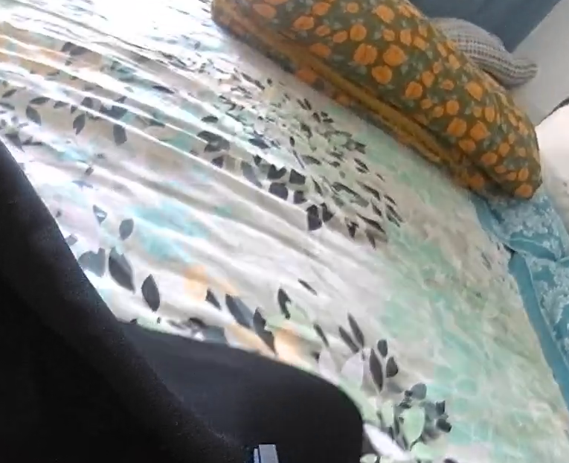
Tell me how far into the scene the spot at (474, 289) sits, measured from the camera.

I'd say 77.2 cm.

When you look at this photo, can you tell me which of the two, the spot at (413, 214) or the spot at (117, 58), is positioned farther away from the camera that took it?

I'd go with the spot at (413, 214).

What depth would a depth sensor at the camera report for the spot at (538, 68)?

207.4 cm.

How far from the camera would you say the spot at (79, 69) is?

Its depth is about 52.0 cm.

From this vantage point, how far off is the spot at (445, 228)?

Somewhere near 89.0 cm.

